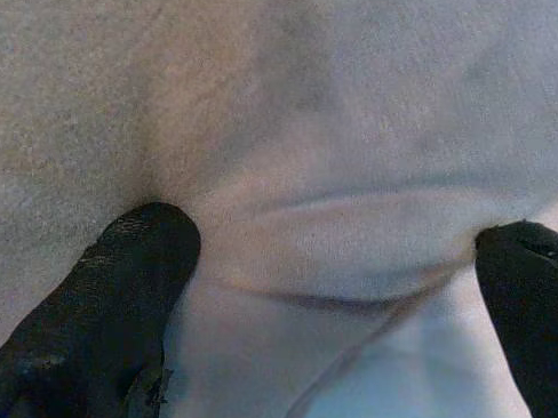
Operator: Which is closest to the camera between the grey fabric seen at column 323, row 101 and the spot at column 334, row 363?
Robot: The grey fabric seen at column 323, row 101.
Operator: Which is closest to the camera between the spot at column 178, row 41 and the spot at column 416, row 284?
Robot: The spot at column 178, row 41.
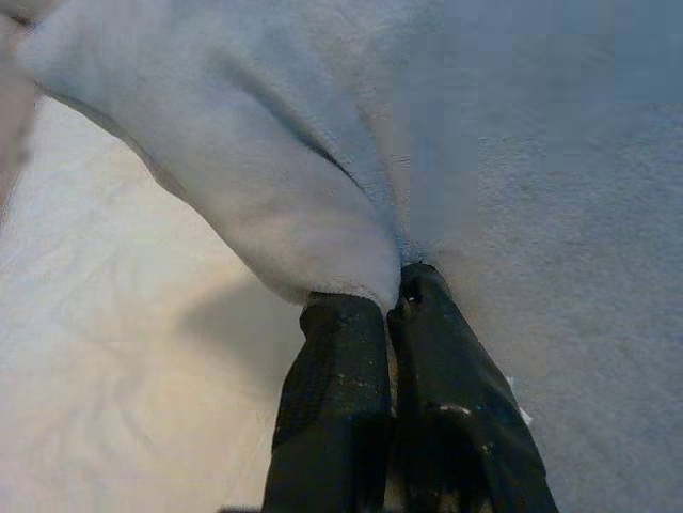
Operator: Which is closest to the camera between the spot at column 64, row 406 and the grey fabric seen at column 321, row 192?
Robot: The grey fabric seen at column 321, row 192.
Operator: Which is closest to the camera between the spot at column 437, row 100 and the spot at column 95, row 252?
Robot: The spot at column 437, row 100.
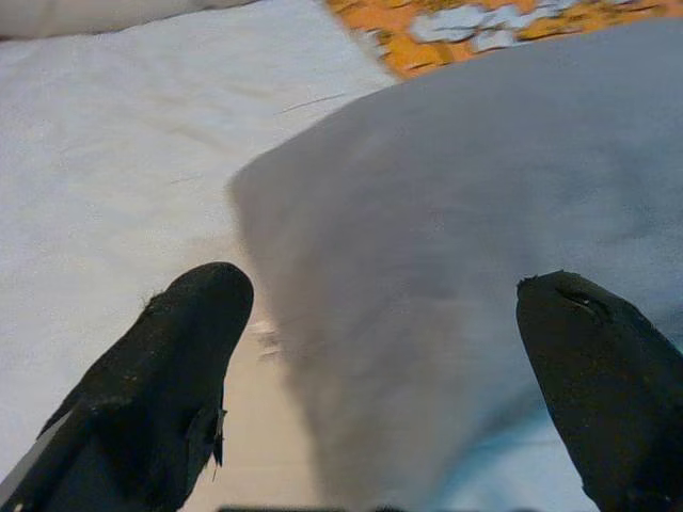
Operator: Which is closest to the camera between the spot at column 100, row 282 and the spot at column 570, row 168?
Robot: The spot at column 570, row 168.
Operator: Which is closest to the camera between the spot at column 108, row 280 and the pillow seen at column 448, row 244?
Robot: The pillow seen at column 448, row 244.
